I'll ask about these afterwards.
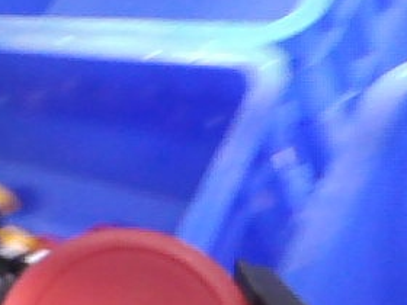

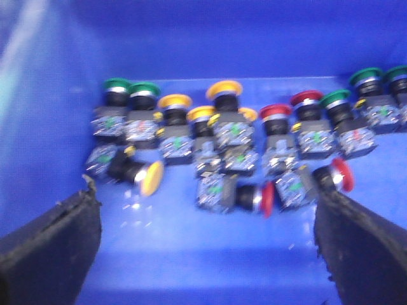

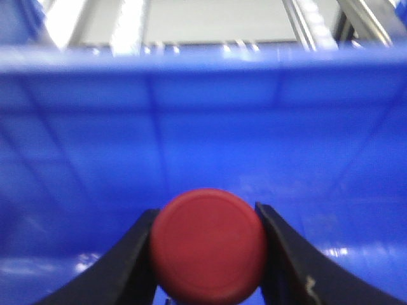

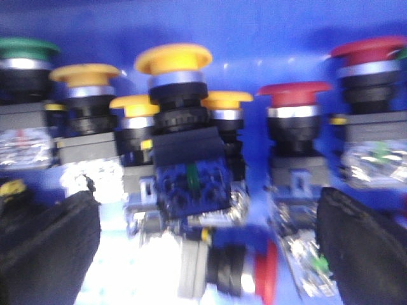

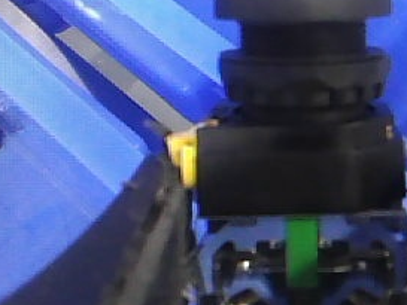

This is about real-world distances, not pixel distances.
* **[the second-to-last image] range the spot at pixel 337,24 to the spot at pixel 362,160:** 8.1cm
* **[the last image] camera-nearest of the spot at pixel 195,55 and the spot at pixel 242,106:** the spot at pixel 242,106
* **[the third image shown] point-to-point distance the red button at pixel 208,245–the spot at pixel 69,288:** 3.9cm
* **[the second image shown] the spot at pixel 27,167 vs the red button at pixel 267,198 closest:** the spot at pixel 27,167
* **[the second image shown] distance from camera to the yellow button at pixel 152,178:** 32.5cm
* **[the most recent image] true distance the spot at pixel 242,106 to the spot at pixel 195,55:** 14.2cm
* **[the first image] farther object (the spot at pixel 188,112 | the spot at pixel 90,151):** the spot at pixel 90,151
